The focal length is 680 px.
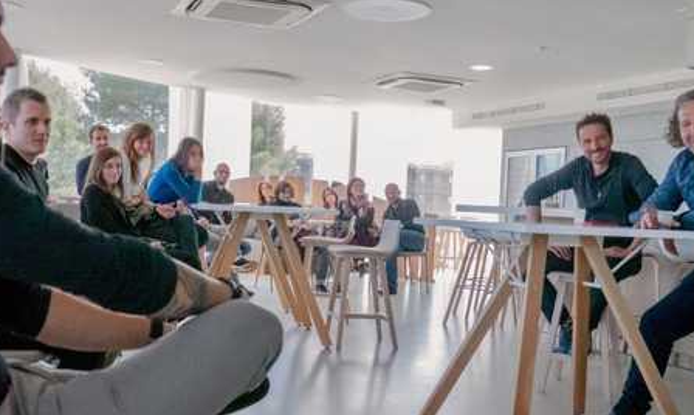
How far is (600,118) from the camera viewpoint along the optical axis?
10.5 feet

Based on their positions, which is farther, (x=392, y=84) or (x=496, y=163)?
(x=496, y=163)

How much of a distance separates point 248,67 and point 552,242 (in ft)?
19.5

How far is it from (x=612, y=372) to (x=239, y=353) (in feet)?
7.76

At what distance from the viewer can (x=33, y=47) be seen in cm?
742

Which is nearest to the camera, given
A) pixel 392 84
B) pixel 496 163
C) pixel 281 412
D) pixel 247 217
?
pixel 281 412

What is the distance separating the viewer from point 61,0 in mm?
5609

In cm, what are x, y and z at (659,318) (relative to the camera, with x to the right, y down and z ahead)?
(111, 39, 237)

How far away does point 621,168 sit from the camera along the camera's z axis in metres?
3.24

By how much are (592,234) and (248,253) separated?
6.07m

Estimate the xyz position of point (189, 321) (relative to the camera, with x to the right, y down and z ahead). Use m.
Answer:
(-0.21, 0.15, 0.94)

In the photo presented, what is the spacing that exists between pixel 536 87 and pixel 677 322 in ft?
21.7

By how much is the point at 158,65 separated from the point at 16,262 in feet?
25.4

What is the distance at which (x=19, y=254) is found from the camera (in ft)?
2.60

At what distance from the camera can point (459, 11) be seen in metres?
5.37

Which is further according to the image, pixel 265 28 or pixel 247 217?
pixel 265 28

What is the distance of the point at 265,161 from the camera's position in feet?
35.5

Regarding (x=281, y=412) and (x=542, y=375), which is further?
(x=542, y=375)

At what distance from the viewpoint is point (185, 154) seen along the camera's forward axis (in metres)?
4.80

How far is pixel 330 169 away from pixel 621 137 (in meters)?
4.95

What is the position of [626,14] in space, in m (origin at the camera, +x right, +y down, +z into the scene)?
(2.16, -1.49, 5.22)

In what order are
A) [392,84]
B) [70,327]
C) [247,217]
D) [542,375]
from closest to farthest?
[70,327] → [542,375] → [247,217] → [392,84]

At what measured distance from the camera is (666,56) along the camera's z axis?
21.3 ft
